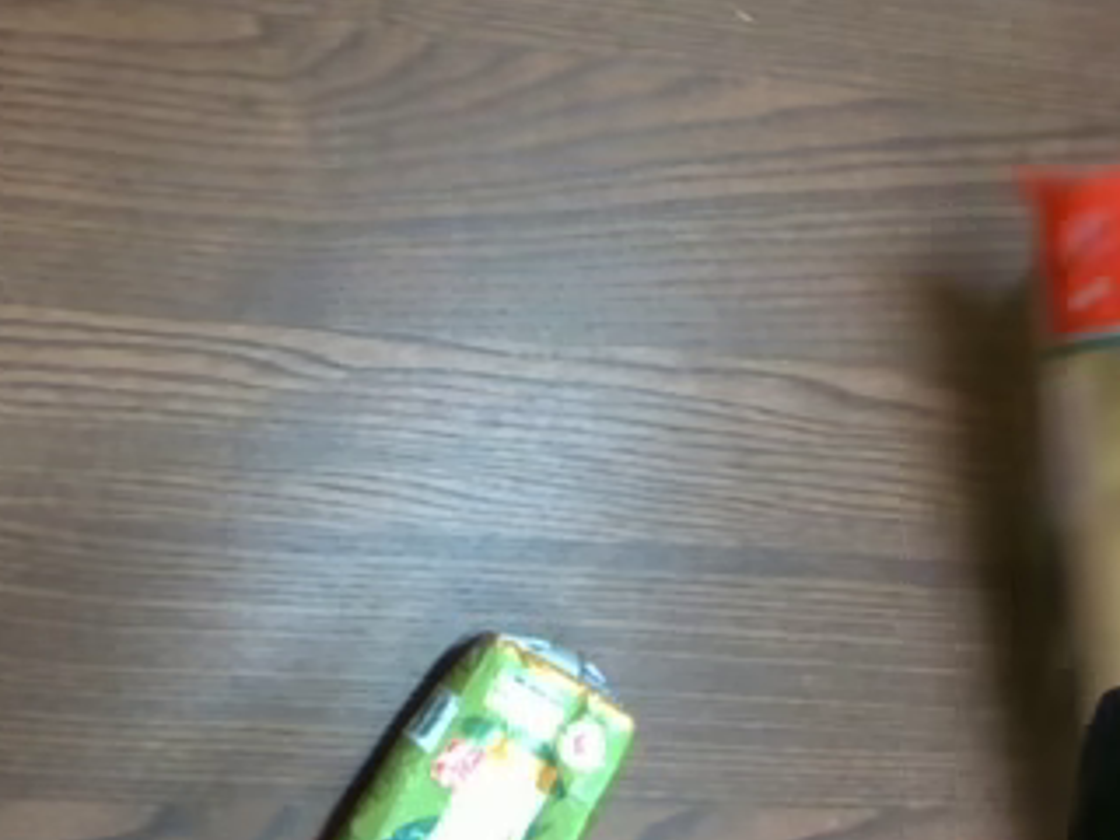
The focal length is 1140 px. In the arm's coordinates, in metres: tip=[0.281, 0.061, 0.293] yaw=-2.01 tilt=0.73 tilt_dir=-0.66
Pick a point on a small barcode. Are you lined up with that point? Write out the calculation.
Small barcode: pixel (432, 726)
Spot straight below the gripper: (285, 666)
Gap right in the image: about 0.046 m
Gap up in the image: about -0.017 m
Image right, in the arm's axes = (cos(yaw), sin(yaw)) = (cos(-2.01), sin(-2.01)) = (-0.425, -0.905)
Image up, in the arm's axes = (-sin(yaw), cos(yaw)) = (0.905, -0.425)
Move = gap right * image right + gap up * image up = 0.046 * (-0.425, -0.905) + (-0.017) * (0.905, -0.425) = (-0.035, -0.034) m
New position = tip + move = (0.281, 0.061) + (-0.035, -0.034) = (0.246, 0.027) m
Length of the move = sqrt((-0.035)^2 + (-0.034)^2) = 0.049 m
Lined up (within 0.02 m)? 0.049 >= 0.02, so no
